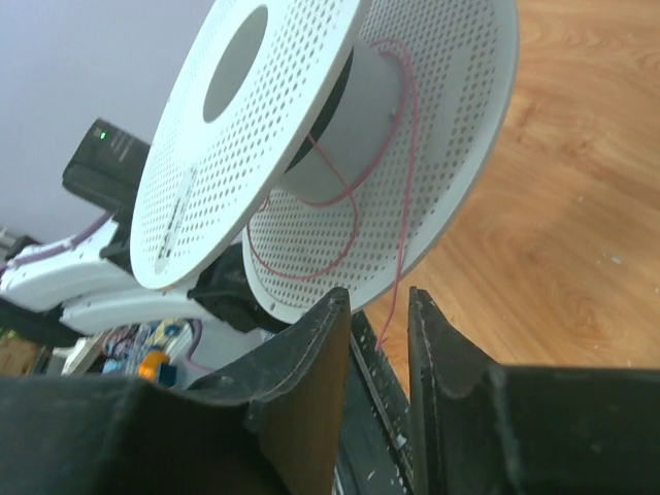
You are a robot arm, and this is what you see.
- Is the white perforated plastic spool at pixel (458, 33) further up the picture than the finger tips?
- Yes.
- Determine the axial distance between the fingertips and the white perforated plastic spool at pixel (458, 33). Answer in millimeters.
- Close to 89 mm.
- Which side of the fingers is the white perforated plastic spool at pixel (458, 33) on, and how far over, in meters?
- About 0.031 m right, I think.
